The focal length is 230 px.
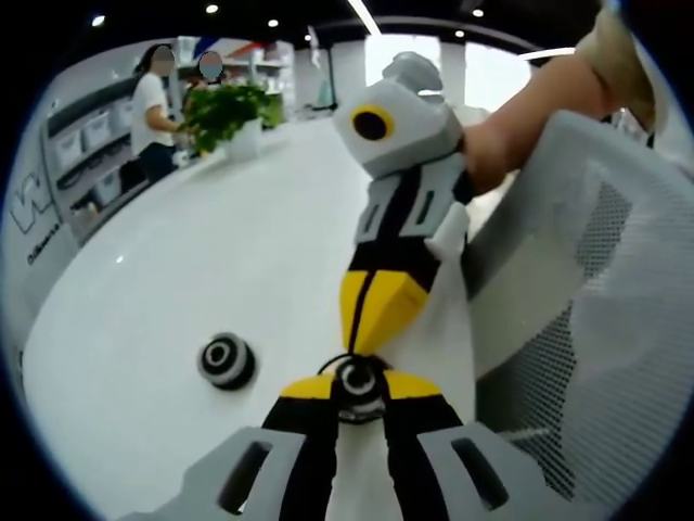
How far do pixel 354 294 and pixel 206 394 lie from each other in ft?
0.445

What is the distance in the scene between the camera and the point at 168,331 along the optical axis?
0.167 m

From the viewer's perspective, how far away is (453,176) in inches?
4.66

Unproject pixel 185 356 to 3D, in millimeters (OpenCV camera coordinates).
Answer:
(-146, 76, 149)

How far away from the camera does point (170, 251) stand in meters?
0.272

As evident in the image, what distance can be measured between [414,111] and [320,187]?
11.27 inches

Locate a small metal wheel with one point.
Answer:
(358, 382)

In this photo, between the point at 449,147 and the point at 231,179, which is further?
the point at 231,179

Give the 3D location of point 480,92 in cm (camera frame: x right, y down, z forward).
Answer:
(252.6, -351.6, 313.6)

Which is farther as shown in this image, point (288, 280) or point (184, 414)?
point (288, 280)

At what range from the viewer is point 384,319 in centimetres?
11.2

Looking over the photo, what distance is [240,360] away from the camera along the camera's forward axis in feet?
0.435

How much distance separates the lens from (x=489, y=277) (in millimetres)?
207

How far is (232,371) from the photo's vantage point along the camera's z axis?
12.6 centimetres

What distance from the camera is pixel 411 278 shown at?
11.2cm

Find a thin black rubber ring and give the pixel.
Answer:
(328, 364)

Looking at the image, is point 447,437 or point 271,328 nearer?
point 447,437

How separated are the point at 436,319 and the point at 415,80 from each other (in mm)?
172

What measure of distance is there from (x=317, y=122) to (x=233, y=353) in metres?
1.520
